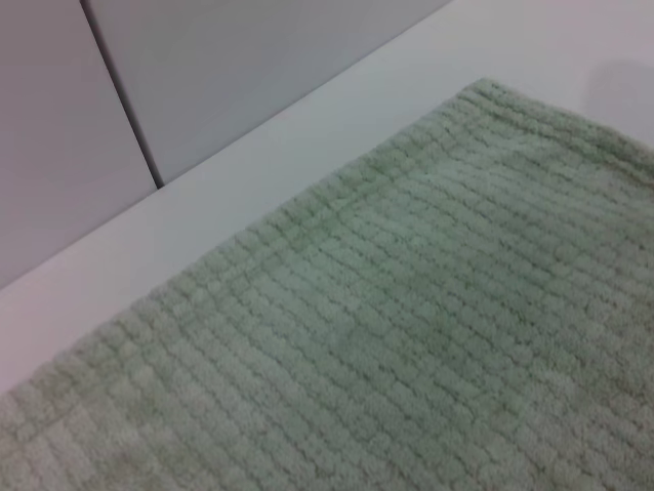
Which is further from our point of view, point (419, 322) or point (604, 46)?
point (604, 46)

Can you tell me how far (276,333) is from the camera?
0.843 ft

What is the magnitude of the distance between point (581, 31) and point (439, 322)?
0.810 ft

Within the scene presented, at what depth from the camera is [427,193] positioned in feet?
0.995

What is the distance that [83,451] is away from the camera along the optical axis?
22.9cm

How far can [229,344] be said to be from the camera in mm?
256

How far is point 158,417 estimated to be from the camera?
235 mm

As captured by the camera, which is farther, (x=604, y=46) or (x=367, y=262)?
(x=604, y=46)

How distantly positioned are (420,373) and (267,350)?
62mm

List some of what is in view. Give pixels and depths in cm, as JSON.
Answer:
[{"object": "grey panelled wall", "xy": [205, 62], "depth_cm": 32.4}, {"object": "towel", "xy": [409, 339], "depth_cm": 24.9}]

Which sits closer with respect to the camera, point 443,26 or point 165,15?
point 165,15

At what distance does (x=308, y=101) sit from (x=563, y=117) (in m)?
0.146

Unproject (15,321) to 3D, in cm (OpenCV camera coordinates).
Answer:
(-14.1, 3.5, 28.5)

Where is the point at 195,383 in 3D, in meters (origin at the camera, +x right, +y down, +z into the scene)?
(-0.051, 0.054, 0.244)

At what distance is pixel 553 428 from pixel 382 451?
0.060m

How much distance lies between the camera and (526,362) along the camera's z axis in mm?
238

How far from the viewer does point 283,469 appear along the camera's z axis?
0.713ft

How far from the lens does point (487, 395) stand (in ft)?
0.755
